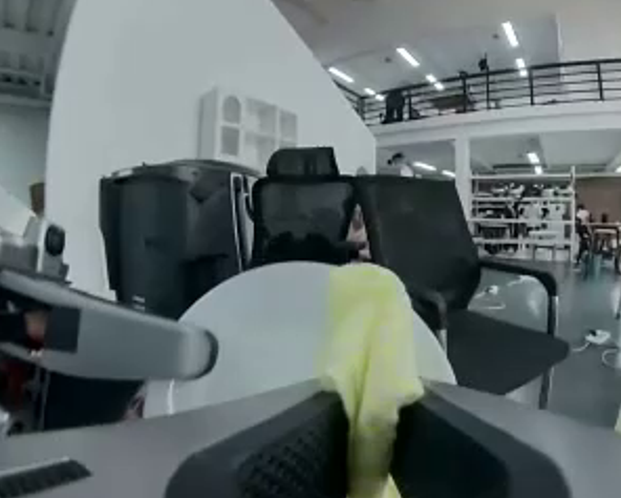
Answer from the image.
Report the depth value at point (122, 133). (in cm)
211.1 cm
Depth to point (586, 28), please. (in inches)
129.4 in
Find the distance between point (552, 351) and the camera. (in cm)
75.5 cm
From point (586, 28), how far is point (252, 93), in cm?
561.1 cm
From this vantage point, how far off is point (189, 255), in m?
1.310 m
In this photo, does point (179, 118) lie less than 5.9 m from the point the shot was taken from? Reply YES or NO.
YES
